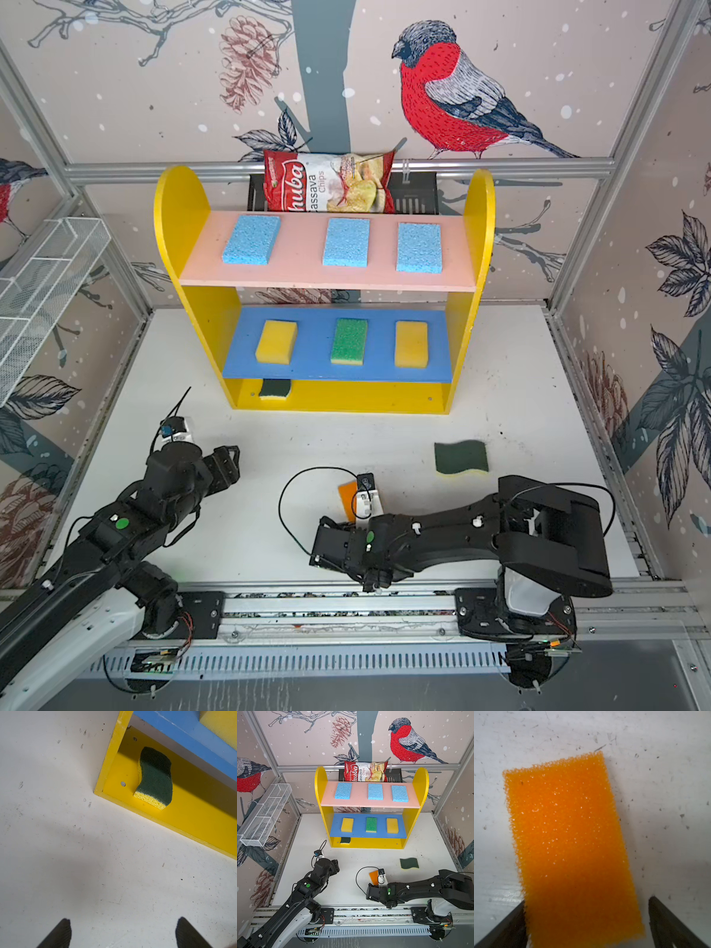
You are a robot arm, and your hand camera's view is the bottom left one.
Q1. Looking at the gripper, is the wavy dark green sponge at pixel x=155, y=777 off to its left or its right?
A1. right

